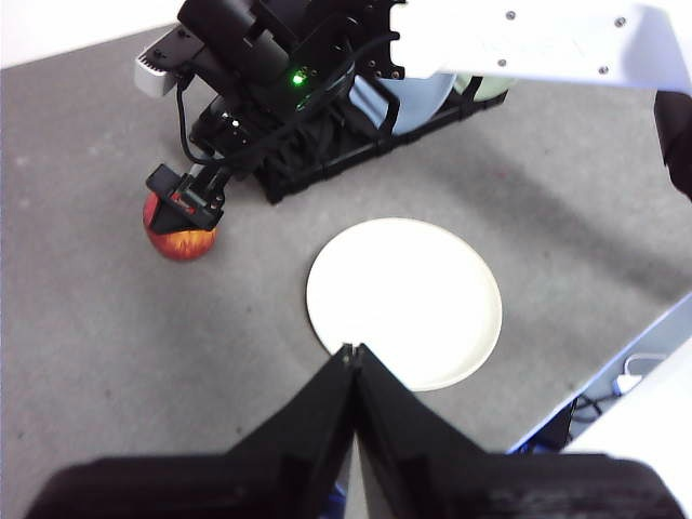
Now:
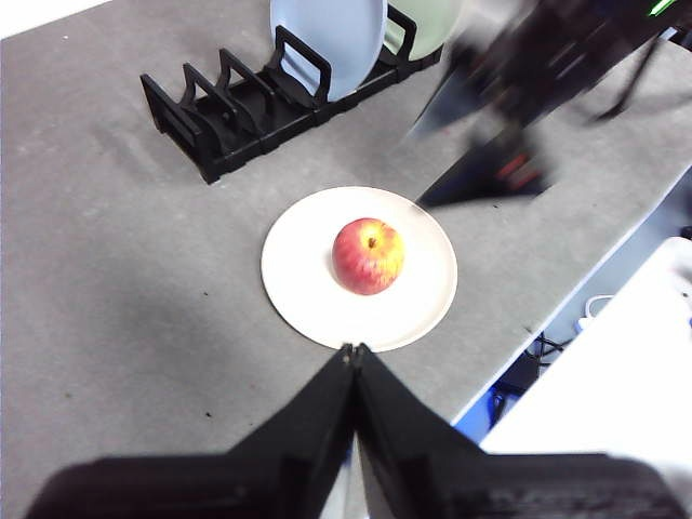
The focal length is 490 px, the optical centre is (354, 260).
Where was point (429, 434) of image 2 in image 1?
on the gripper
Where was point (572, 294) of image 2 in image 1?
[619, 355]
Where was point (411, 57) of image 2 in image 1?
[476, 98]
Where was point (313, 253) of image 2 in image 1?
[357, 281]
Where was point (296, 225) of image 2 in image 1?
[344, 252]
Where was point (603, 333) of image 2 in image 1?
[649, 400]
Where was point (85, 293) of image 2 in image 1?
[136, 295]
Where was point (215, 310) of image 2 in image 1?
[256, 327]
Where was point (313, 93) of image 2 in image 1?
[378, 125]
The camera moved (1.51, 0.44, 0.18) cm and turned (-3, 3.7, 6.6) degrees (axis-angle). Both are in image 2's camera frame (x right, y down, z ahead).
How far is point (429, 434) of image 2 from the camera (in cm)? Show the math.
Match in image 1: it moves with the camera, so can't triangulate
Estimated depth ≈ 8.4 cm
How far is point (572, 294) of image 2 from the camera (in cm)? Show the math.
Match in image 1: (619, 355)
Lens distortion: small
Without the rotation = (619, 355) rotated by (3, -3.7, -6.6) degrees = (585, 298)
Shift in x = 585 − 572 = 13 px
Pixels from centre = 585 − 354 = 231 px
Depth = (focal length × move right − pixels from centre × move ahead) / shift = (490 × 1.51 − 231 × 0.18) / 13 = (739.9 − 41.58) / 13 = 698.32 / 13 = 53.7 cm
